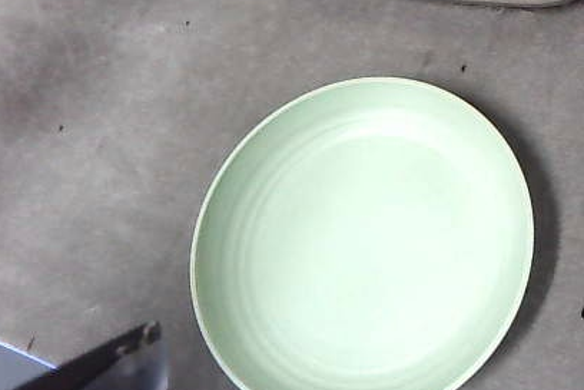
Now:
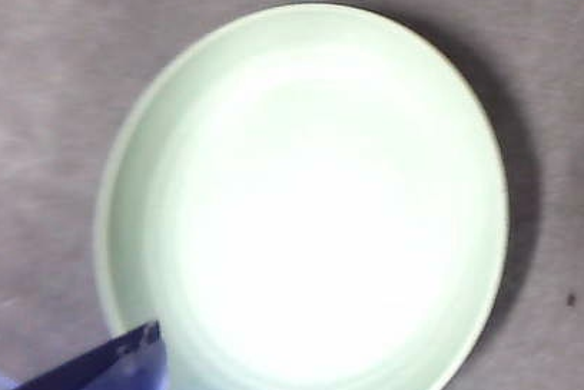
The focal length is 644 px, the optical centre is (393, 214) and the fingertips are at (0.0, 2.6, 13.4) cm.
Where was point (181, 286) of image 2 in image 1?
[253, 292]
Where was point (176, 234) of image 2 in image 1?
[253, 252]
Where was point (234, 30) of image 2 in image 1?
[318, 95]
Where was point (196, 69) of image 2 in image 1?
[284, 123]
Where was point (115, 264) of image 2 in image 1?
[200, 276]
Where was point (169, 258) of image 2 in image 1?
[245, 272]
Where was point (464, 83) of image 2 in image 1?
[503, 137]
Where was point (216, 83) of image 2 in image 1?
[300, 134]
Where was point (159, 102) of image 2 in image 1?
[251, 147]
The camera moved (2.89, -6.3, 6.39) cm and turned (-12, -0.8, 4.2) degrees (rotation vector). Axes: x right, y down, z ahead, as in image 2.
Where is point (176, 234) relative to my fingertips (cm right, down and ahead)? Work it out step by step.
Same point in image 1: (253, 252)
Lens distortion: small
Corrected for the turn = (253, 252) rotated by (12, 0.8, -4.2) degrees = (260, 127)
Parallax in y = 127 - 234 = -107 px
Pixels from centre = 127 - 214 = -87 px
Depth = (focal length * move down - pixels from centre * move ahead) / parallax = (644 * (-6.3) - (-87) * 6.39) / (-107) = (-4057.2 - (-555.93)) / (-107) = -3501.27 / (-107) = 32.7 cm
Right of the camera = (x - centre x) * depth / focal length = (176 - 393) * 32.7 / 644 = -11.0 cm
Down from the camera = (y - centre y) * depth / focal length = (234 - 214) * 32.7 / 644 = 1.0 cm
From the fingertips = (right, down, depth) - fingertips = (-11.0, 1.0, 32.7) - (0.0, 2.6, 13.4) = (-11.0, -1.6, 19.3) cm
If I closed now, would that point be between the fingertips? no
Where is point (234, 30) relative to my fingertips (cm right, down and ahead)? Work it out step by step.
Same point in image 1: (318, 95)
Lens distortion: small
Corrected for the turn = (318, 95) rotated by (12, 0.8, -4.2) degrees = (309, -46)
Parallax in y = -46 - 30 = -76 px
Pixels from centre = -46 - 214 = -260 px
Depth = (focal length * move down - pixels from centre * move ahead) / parallax = (644 * (-6.3) - (-260) * 6.39) / (-76) = (-4057.2 - (-1661.4)) / (-76) = -2395.8 / (-76) = 31.5 cm
Right of the camera = (x - centre x) * depth / focal length = (234 - 393) * 31.5 / 644 = -7.8 cm
Down from the camera = (y - centre y) * depth / focal length = (30 - 214) * 31.5 / 644 = -9.0 cm
From the fingertips = (right, down, depth) - fingertips = (-7.8, -9.0, 31.5) - (0.0, 2.6, 13.4) = (-7.8, -11.6, 18.1) cm
If I closed now, would that point be between the fingertips? no
